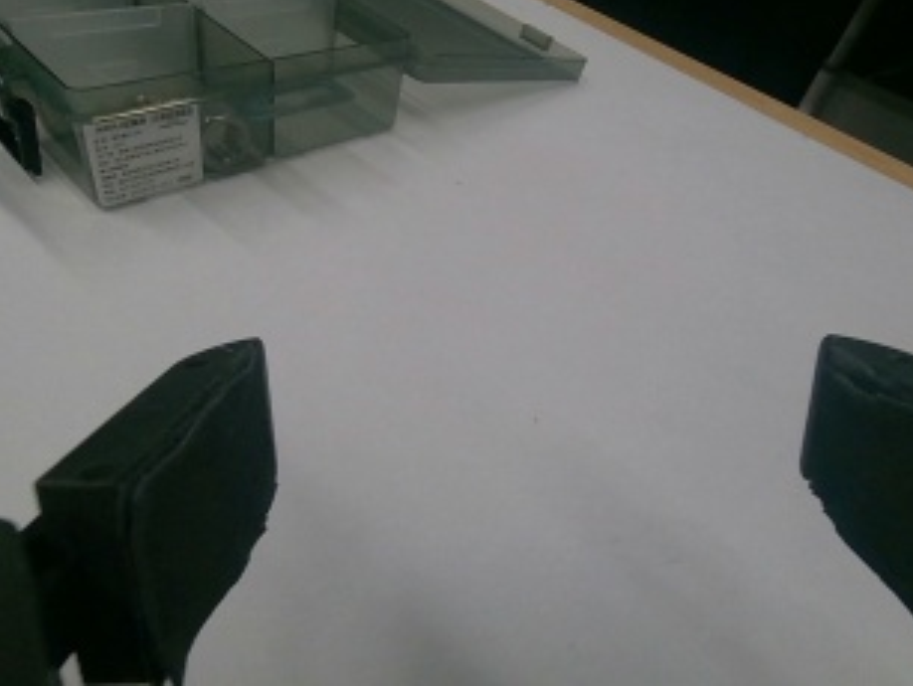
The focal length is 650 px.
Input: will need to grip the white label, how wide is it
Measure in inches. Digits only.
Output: 1.3
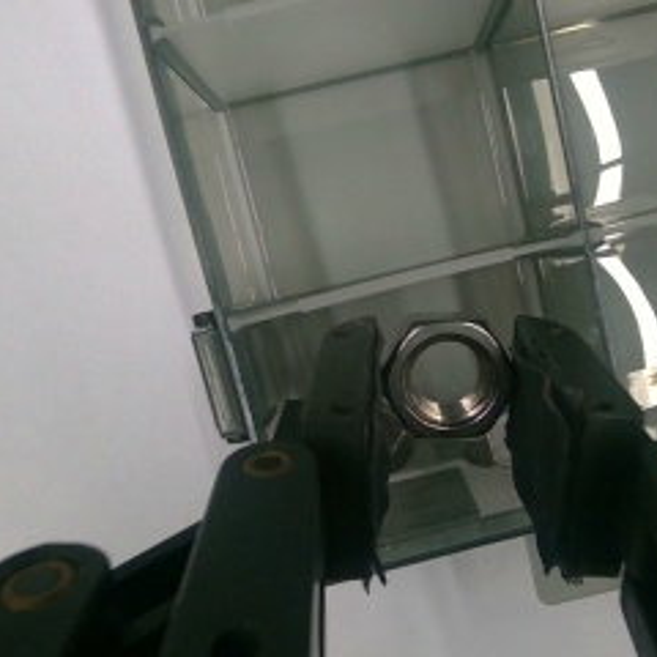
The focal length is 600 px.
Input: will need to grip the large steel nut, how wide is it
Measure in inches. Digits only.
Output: 0.7
